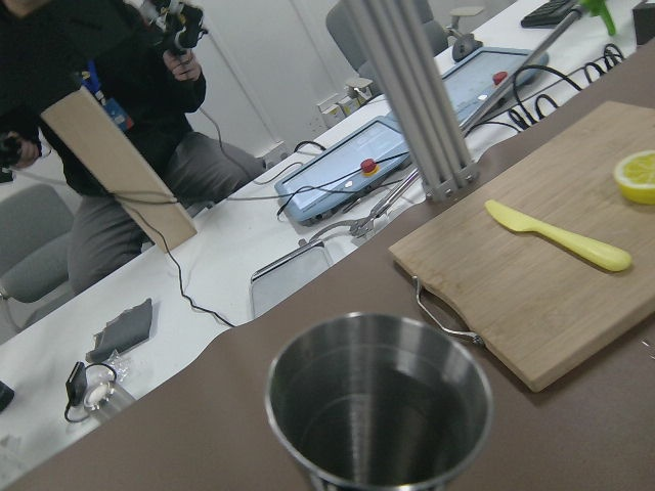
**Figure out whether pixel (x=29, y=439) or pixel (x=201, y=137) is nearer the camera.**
pixel (x=29, y=439)

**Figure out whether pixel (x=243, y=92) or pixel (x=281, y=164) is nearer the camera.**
pixel (x=281, y=164)

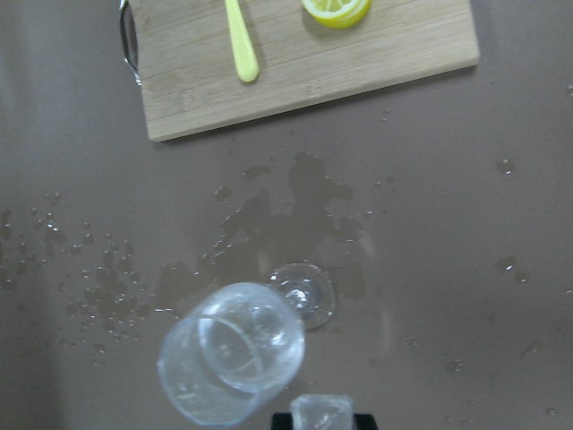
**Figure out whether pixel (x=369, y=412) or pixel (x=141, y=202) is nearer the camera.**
pixel (x=369, y=412)

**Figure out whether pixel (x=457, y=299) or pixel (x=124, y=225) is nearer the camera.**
pixel (x=457, y=299)

